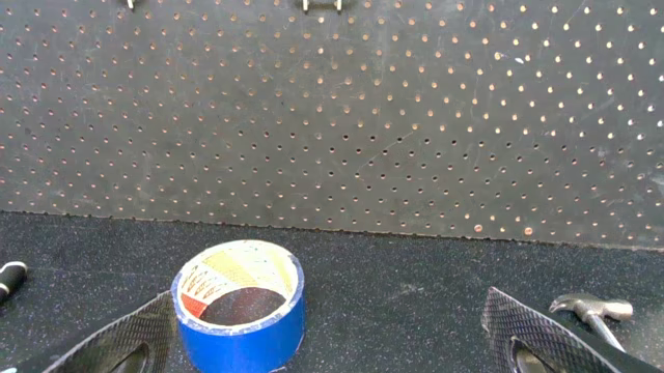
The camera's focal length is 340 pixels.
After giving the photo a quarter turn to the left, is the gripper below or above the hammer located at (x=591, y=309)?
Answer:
below
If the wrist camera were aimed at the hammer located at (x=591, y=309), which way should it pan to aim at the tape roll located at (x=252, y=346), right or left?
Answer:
left
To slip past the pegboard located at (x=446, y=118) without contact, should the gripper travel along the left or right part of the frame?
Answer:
left
